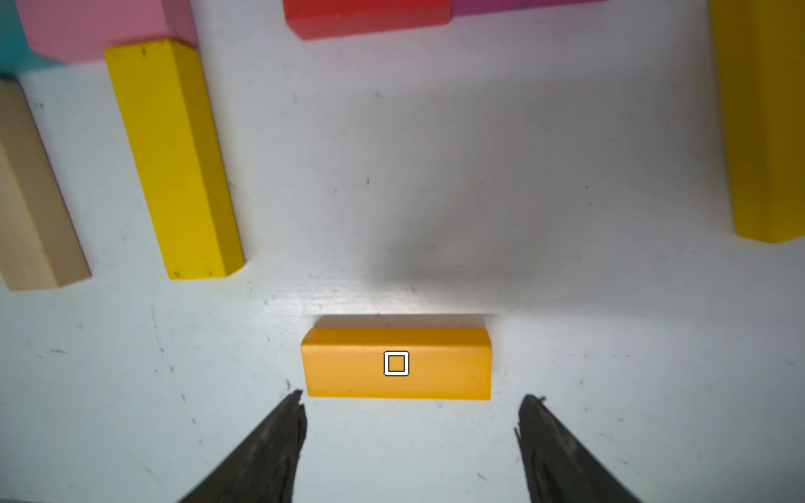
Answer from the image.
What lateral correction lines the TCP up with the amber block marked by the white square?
For the amber block marked by the white square: 0.1 inches left.
